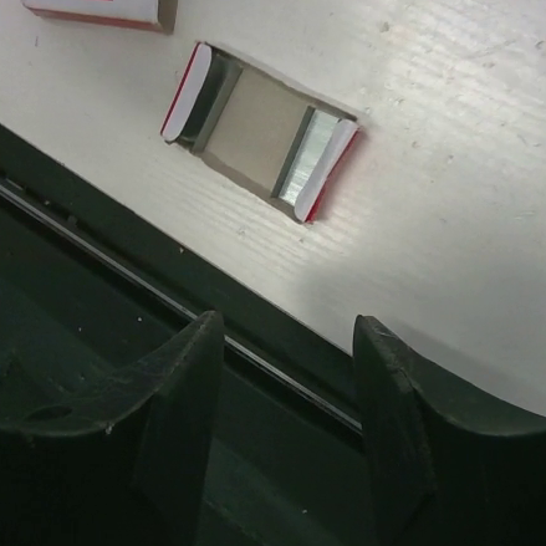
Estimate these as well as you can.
Let me know the depth of the red-edged staple box @ <256, 128>. Answer in a sentence.
I'd say 181 millimetres.

Quick check: the red-edged staple box @ <256, 128> wider than 20 millimetres?
yes

